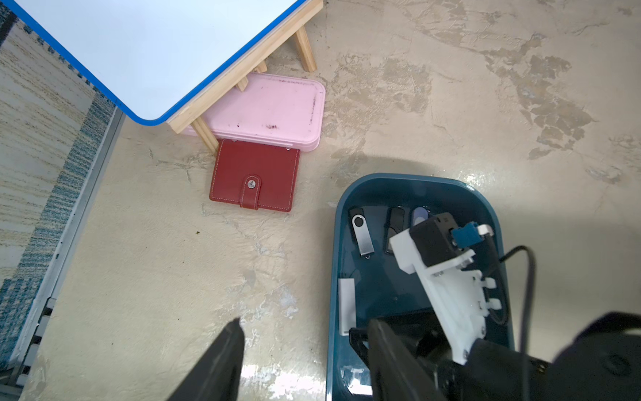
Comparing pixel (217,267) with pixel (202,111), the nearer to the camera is pixel (202,111).
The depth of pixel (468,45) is 38.4 cm.
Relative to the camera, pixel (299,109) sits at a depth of 31.3 cm.
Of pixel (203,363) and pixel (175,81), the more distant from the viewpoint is pixel (175,81).
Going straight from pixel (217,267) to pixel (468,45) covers 47.2 cm.
